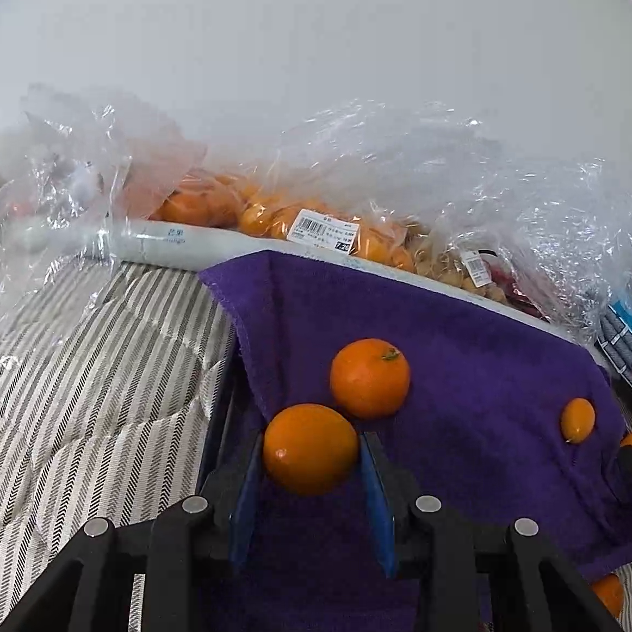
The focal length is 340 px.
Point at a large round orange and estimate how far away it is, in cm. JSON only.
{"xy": [310, 445], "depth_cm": 10.3}
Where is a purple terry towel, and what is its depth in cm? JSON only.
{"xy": [477, 426], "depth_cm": 19.1}
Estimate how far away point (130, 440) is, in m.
0.141
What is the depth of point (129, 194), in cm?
20.6
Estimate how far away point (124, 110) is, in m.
0.149
